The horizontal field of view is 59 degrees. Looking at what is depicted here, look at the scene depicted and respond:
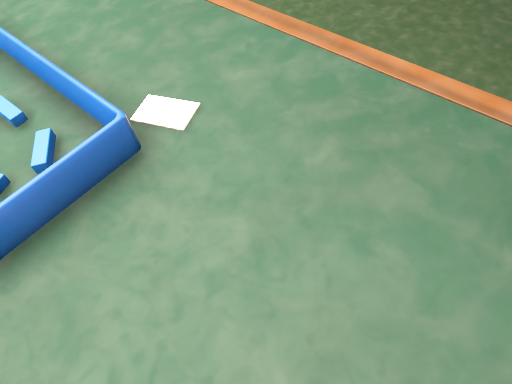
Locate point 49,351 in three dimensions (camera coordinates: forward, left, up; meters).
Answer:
(0.407, 0.187, -0.144)

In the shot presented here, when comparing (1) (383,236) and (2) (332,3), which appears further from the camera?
(2) (332,3)

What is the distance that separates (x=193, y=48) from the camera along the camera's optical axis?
2.157 feet

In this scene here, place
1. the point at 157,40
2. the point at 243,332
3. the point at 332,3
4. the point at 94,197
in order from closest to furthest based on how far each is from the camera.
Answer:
the point at 243,332 < the point at 94,197 < the point at 157,40 < the point at 332,3

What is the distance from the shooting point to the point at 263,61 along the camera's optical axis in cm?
61.6

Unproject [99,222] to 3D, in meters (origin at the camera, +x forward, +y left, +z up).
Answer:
(0.488, 0.170, -0.033)

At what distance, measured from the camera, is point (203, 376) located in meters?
0.37

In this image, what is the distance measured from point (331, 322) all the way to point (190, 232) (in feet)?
0.55

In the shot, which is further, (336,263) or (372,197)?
(372,197)

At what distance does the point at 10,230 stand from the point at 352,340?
1.175 feet

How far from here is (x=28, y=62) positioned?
0.65 m

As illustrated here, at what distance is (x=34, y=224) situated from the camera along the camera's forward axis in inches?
19.14

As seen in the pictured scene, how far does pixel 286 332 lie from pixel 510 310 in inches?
7.31

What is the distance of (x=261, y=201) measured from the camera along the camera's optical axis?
474 mm

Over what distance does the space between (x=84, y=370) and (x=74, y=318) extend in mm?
53

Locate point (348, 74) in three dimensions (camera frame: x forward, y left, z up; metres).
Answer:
(0.575, -0.118, 0.150)

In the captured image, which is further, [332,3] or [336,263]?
[332,3]

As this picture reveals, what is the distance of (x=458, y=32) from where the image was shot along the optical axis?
1.80 meters

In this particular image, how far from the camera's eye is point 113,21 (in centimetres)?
73.5

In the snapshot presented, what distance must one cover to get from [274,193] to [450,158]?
188mm

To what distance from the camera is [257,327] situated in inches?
15.46

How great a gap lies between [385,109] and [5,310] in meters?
0.46

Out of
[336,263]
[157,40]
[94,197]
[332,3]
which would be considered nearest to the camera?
[336,263]
